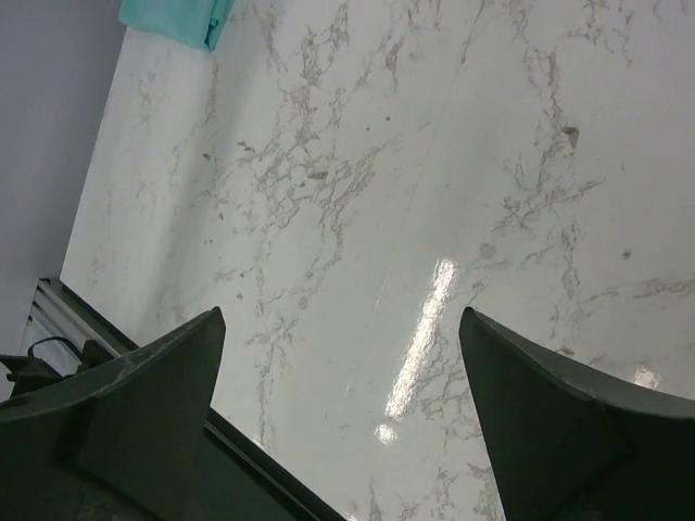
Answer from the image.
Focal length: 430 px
Between the spot at pixel (75, 137) and the spot at pixel (118, 450), which is nearer the lens? Tell me briefly. The spot at pixel (118, 450) is closer to the camera.
Please give distance of the spot at pixel (118, 450) from the spot at pixel (469, 99). Tell me briefly. 37.0 cm or so.
Farther one, the spot at pixel (290, 229) or the spot at pixel (592, 415)? Tell me briefly. The spot at pixel (290, 229), it's more distant.
Seen from the camera, which is farther off, the spot at pixel (292, 65) or the spot at pixel (469, 99)? Tell me briefly. Farther: the spot at pixel (292, 65)
Compute the depth of the spot at pixel (455, 294) in camera coordinates. Tell me briefly. It's about 36.0 cm away.
